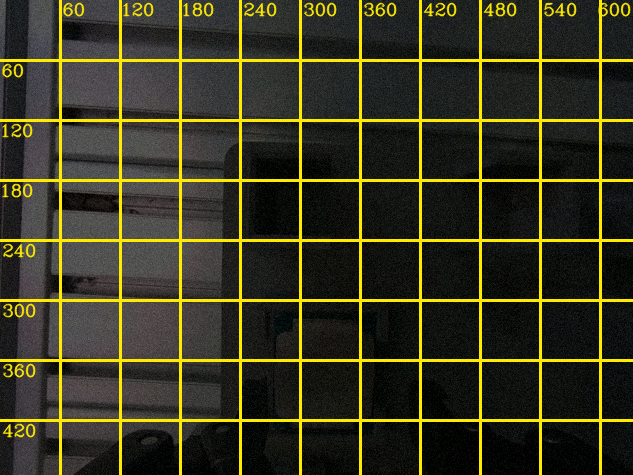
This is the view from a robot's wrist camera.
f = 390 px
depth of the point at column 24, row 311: 185 mm
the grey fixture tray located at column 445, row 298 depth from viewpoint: 184 mm
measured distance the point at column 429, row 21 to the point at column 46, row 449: 279 mm
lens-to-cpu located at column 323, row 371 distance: 169 mm
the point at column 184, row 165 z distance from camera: 187 mm
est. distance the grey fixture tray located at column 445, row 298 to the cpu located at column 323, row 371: 66 mm
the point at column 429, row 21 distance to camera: 186 mm
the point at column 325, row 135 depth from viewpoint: 187 mm
